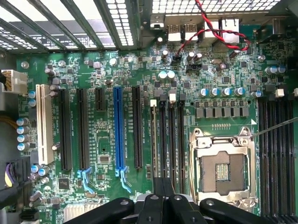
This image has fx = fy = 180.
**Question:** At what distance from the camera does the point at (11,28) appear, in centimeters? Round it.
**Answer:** It's 15 cm away.

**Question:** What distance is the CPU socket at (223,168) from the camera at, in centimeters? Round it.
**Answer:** Estimated at 21 cm.

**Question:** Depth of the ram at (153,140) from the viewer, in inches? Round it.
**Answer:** I'd say 8 in.

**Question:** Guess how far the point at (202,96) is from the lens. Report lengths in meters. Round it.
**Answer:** Maybe 0.21 m.

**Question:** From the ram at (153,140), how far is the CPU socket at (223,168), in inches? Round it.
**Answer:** Roughly 3 in.

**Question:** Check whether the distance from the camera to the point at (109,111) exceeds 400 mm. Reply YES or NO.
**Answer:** NO

